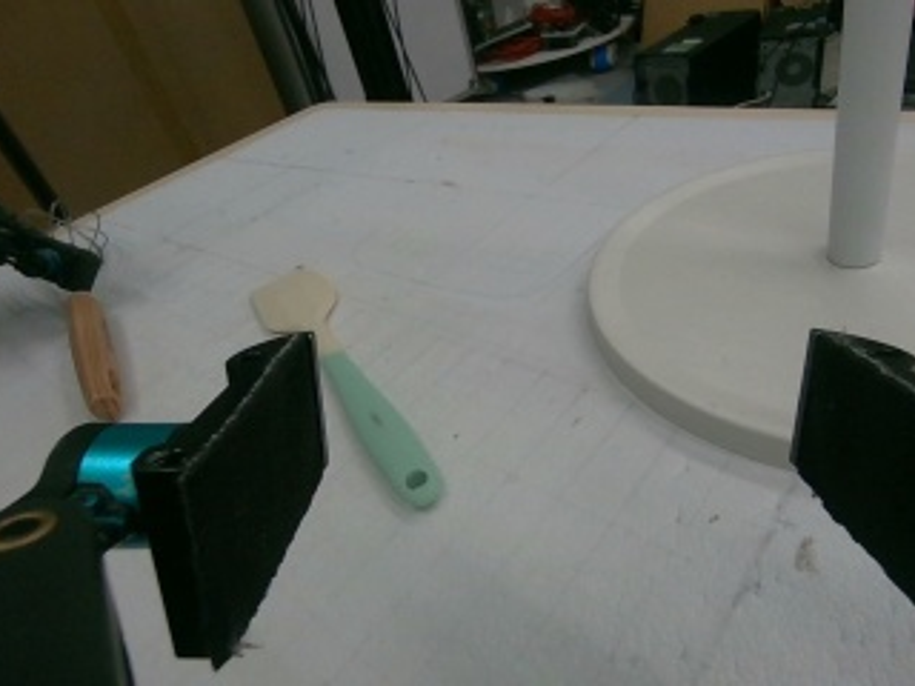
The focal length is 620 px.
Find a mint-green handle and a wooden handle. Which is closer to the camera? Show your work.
Mint-green handle: at (396, 450), depth ~ 21.9 cm
Wooden handle: at (92, 350), depth ~ 31.7 cm
Depths: 21.9 < 31.7
Closer: mint-green handle
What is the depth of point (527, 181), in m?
0.400
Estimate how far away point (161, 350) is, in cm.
33.3
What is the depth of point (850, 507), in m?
0.087
